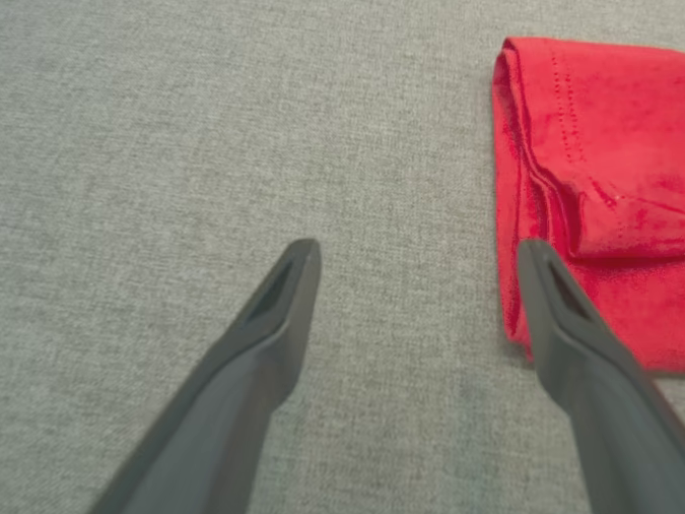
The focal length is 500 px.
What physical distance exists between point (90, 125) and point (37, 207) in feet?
0.111

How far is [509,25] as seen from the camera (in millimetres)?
211

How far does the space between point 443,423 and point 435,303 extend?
0.033m

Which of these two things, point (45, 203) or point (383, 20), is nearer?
point (45, 203)

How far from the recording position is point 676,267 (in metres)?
0.139

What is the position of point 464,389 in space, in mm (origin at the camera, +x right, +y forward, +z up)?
(33, 133, -36)

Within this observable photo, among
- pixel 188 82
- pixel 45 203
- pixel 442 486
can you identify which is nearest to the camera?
pixel 442 486

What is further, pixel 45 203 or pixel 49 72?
pixel 49 72

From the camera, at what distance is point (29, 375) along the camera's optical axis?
5.36 inches

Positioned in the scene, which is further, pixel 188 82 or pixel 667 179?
pixel 188 82

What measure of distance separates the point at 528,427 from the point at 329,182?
94 mm

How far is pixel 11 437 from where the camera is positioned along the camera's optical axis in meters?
0.130

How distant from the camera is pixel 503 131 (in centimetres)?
17.2

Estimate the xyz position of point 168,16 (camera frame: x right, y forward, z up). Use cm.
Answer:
(-7.1, 20.6, 9.9)

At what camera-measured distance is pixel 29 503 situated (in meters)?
0.124

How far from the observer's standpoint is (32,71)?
18.7cm

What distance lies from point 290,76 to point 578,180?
0.111m

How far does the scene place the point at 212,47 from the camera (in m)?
0.196

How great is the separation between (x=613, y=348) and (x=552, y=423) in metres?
0.067

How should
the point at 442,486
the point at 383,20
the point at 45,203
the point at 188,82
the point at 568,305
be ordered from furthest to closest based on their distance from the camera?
the point at 383,20, the point at 188,82, the point at 45,203, the point at 442,486, the point at 568,305

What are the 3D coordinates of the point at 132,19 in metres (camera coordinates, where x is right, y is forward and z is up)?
(-0.084, 0.205, 0.096)

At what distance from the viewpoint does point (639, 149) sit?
150mm

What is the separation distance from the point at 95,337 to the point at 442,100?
0.138 m
